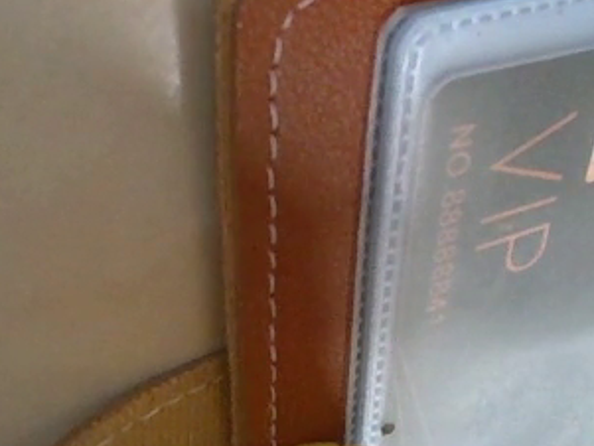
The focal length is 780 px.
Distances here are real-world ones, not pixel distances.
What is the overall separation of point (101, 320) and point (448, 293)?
0.035 meters

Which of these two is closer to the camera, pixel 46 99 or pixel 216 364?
pixel 46 99

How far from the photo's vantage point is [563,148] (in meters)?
0.077

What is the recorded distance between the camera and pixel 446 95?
0.217 ft

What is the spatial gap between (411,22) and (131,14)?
0.85 inches

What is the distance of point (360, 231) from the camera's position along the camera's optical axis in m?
0.072

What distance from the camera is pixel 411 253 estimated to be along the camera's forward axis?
0.075m

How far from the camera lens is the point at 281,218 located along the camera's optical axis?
0.067 meters

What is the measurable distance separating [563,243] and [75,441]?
0.055 metres

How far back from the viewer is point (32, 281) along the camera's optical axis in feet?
0.213

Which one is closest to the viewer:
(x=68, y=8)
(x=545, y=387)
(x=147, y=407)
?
(x=68, y=8)

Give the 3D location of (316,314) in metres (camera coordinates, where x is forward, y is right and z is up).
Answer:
(0.075, 0.002, -0.009)

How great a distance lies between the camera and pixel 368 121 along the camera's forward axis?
0.217 feet

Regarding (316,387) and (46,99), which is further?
(316,387)

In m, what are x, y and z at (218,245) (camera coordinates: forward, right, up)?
(0.073, -0.007, -0.002)

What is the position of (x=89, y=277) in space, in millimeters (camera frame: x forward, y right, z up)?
(68, -18, -5)

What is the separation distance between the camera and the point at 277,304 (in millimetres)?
73

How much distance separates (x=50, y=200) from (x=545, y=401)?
73 mm

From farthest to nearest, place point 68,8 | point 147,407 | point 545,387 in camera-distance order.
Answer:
point 545,387
point 147,407
point 68,8

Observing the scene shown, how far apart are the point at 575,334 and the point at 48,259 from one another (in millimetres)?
67

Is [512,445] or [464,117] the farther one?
[512,445]

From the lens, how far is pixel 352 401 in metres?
0.085
